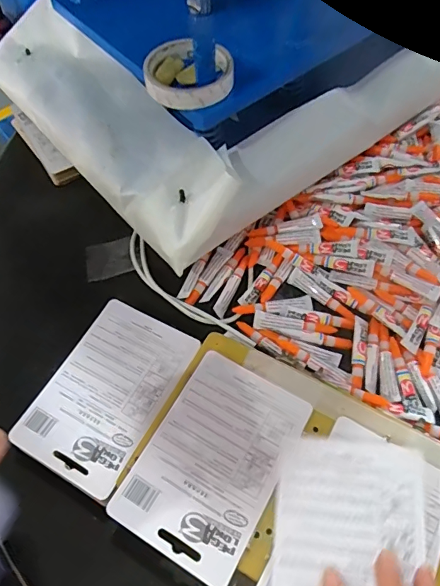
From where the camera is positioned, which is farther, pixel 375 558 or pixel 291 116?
pixel 291 116

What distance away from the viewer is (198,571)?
0.35 m

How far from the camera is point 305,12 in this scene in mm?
562

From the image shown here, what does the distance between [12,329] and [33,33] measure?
1.359 ft

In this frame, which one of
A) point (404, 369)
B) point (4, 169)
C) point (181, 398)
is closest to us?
point (181, 398)

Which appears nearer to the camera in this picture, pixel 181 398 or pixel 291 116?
pixel 181 398

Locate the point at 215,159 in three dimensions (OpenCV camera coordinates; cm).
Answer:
(-0.4, -14.2, 49.5)

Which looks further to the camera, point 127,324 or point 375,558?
point 127,324

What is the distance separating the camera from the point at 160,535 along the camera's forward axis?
14.35 inches

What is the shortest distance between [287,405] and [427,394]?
0.14 m

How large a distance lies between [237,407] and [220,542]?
10.9cm

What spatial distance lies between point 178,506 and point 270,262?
279mm

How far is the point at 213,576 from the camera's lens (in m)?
0.35

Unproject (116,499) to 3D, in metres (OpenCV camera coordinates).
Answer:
(-0.084, 0.168, 0.378)

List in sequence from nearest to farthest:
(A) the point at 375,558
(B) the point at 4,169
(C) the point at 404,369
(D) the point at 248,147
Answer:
(A) the point at 375,558
(C) the point at 404,369
(D) the point at 248,147
(B) the point at 4,169

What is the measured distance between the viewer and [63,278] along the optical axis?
1.777ft

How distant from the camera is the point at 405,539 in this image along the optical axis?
0.34 m

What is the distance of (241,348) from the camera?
17.54 inches

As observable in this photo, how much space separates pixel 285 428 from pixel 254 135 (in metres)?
0.31

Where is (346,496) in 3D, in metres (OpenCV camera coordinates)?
(0.097, 0.157, 0.358)

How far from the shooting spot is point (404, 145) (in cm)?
61.3

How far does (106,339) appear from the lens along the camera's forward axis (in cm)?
46.8

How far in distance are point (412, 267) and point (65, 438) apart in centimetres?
39.7
